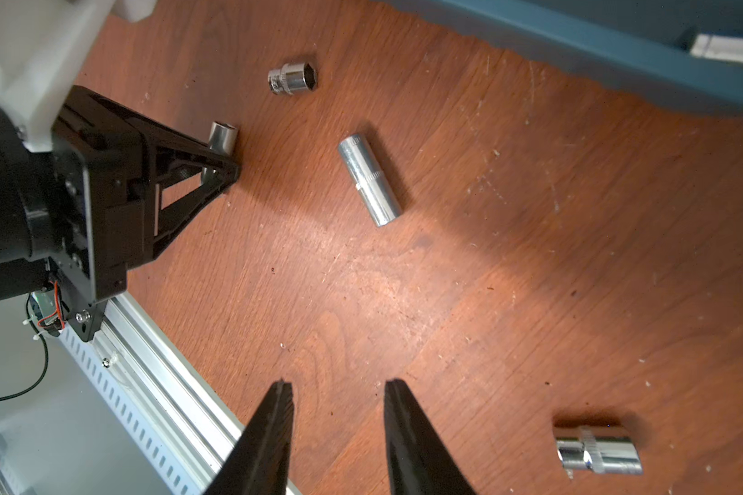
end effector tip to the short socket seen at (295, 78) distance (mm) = 150
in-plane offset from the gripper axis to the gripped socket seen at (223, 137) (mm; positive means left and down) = +82, -47
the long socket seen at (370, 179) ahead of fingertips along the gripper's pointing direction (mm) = 90
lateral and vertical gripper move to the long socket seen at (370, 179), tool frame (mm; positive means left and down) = -12, -38
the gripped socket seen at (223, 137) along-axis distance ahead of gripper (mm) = 143
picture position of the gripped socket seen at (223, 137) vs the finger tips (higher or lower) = higher
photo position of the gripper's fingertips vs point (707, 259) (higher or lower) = lower
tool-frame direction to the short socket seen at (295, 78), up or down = up
